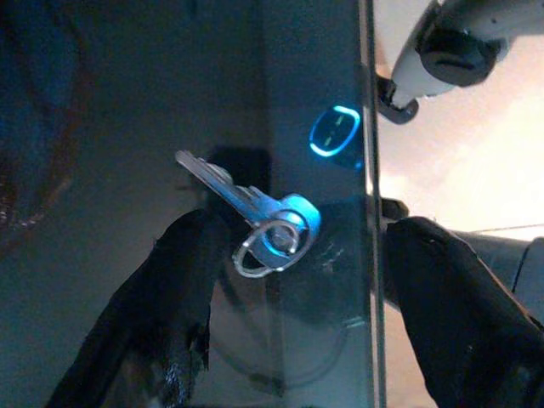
<question>What depth would a depth sensor at the camera report for point (422,364)?</question>
<answer>7.5 centimetres</answer>
<question>What's the range from the camera to point (479,313)?</question>
<answer>6.4 centimetres</answer>
<question>Between point (294,242) and point (479,313), how far is it?</question>
<answer>6.1 centimetres</answer>
<question>At what distance from the camera does point (211,172) appear?</question>
<answer>11.8 centimetres</answer>
